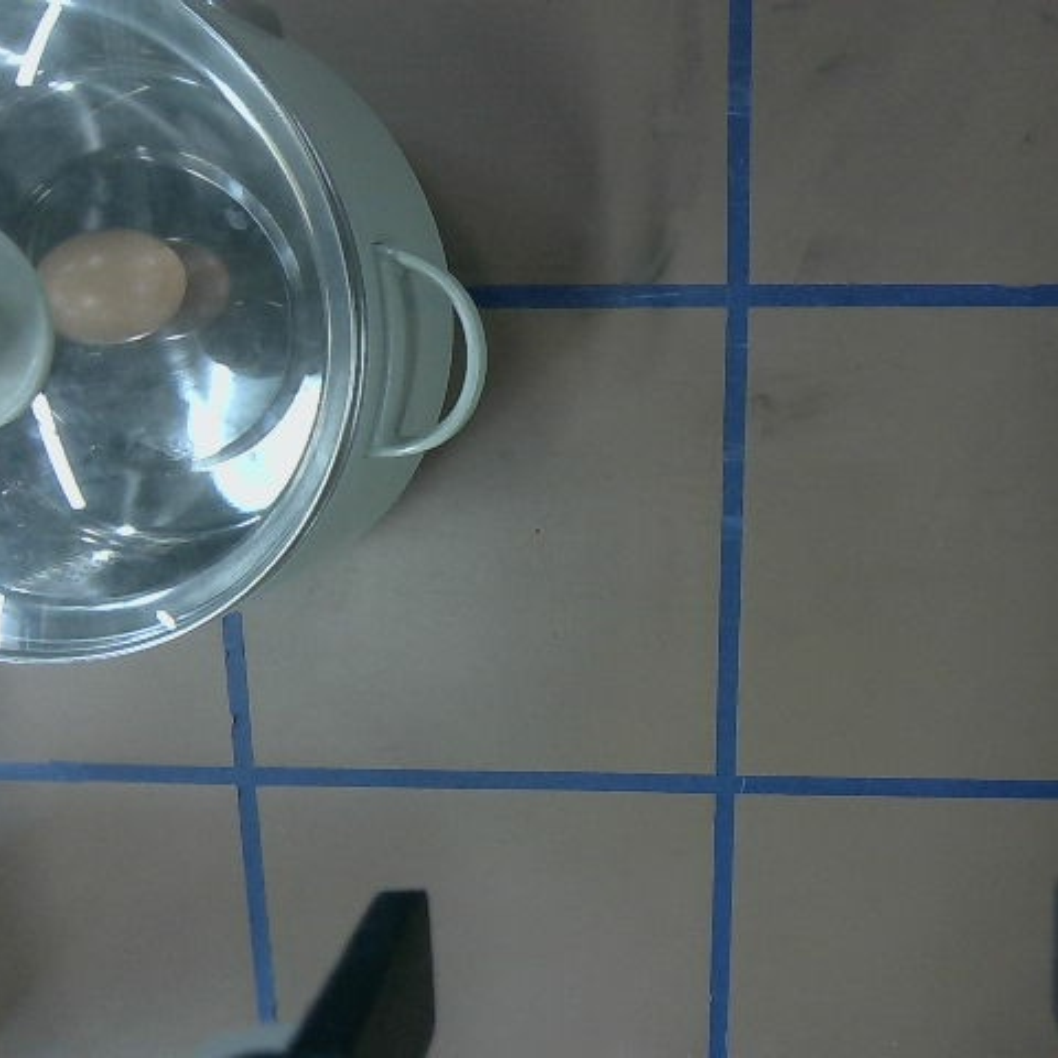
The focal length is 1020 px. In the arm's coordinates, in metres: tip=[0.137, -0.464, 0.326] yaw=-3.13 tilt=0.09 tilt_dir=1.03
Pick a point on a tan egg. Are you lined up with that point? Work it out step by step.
Tan egg: at (115, 285)
Where the gripper would land: (717, 534)
Offset right in the picture: about -0.235 m
Offset up in the picture: about 0.114 m
Picture right, in the arm's axes = (cos(yaw), sin(yaw)) = (cos(-3.13), sin(-3.13)) = (-1.000, -0.012)
Picture up, in the arm's axes = (-sin(yaw), cos(yaw)) = (0.012, -1.000)
Move = offset right * picture right + offset up * picture up = -0.235 * (-1.000, -0.012) + 0.114 * (0.012, -1.000) = (0.236, -0.111) m
Goal = tip + move = (0.137, -0.464) + (0.236, -0.111) = (0.373, -0.575) m
Distance to move = sqrt(0.236^2 + (-0.111)^2) = 0.261 m
Lined up (within 0.02 m)? 0.261 >= 0.02, so no
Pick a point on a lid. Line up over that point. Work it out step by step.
Lid: at (155, 320)
Where the gripper would land: (717, 534)
Offset right in the picture: about -0.225 m
Offset up in the picture: about 0.101 m
Picture right, in the arm's axes = (cos(yaw), sin(yaw)) = (cos(-3.13), sin(-3.13)) = (-1.000, -0.012)
Picture up, in the arm's axes = (-sin(yaw), cos(yaw)) = (0.012, -1.000)
Move = offset right * picture right + offset up * picture up = -0.225 * (-1.000, -0.012) + 0.101 * (0.012, -1.000) = (0.226, -0.098) m
Goal = tip + move = (0.137, -0.464) + (0.226, -0.098) = (0.363, -0.562) m
Distance to move = sqrt(0.226^2 + (-0.098)^2) = 0.246 m
Lined up already (within 0.02 m)? 0.246 >= 0.02, so no
